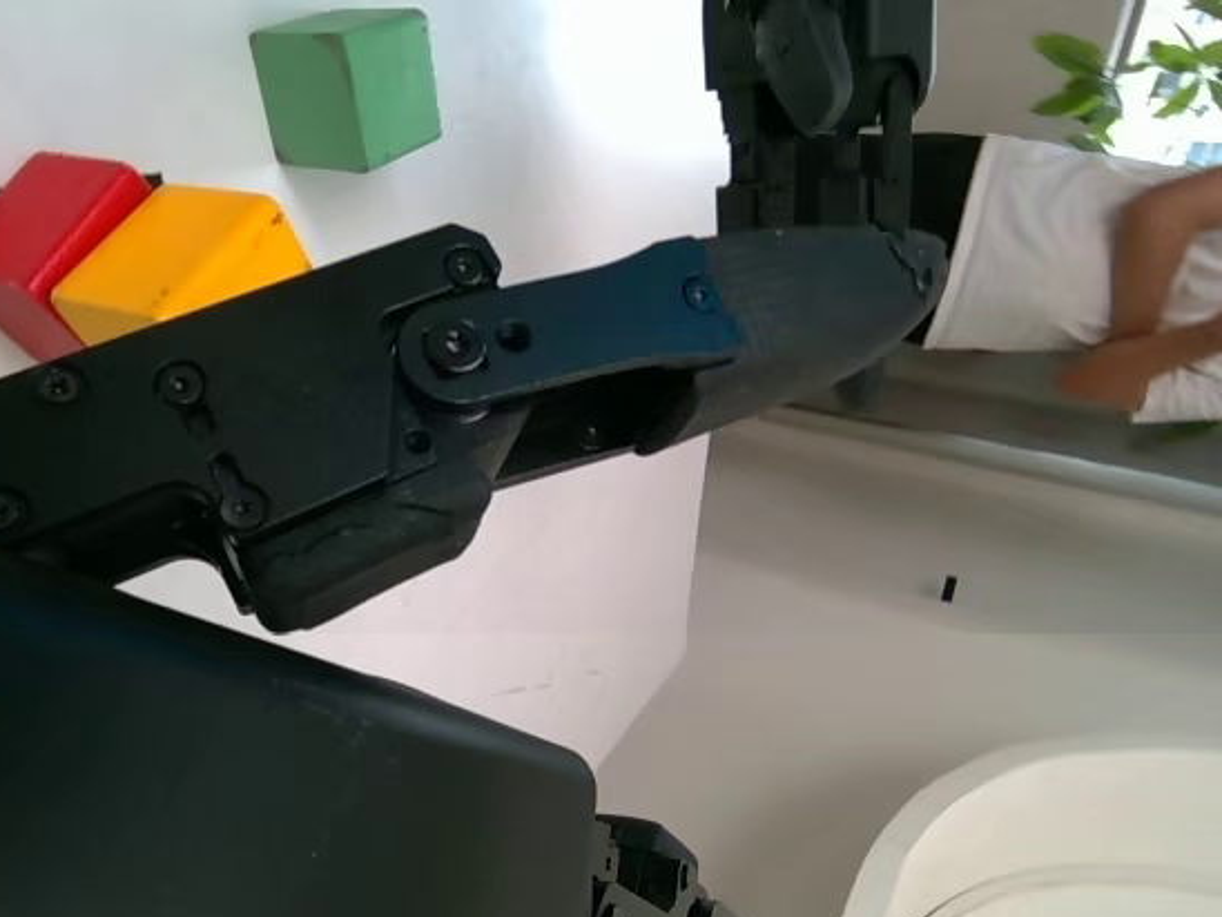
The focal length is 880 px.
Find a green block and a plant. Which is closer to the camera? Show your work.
Green block: pixel (346, 85), depth ≈ 31.1 cm
Plant: pixel (1067, 52), depth ≈ 185.5 cm
Compare the depths: 31.1 < 185.5
Closer to the camera: green block
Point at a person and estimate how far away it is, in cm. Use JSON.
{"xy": [1111, 277], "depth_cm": 132.1}
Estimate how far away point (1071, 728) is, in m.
1.24
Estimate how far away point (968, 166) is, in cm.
137.5
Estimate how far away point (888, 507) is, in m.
1.69
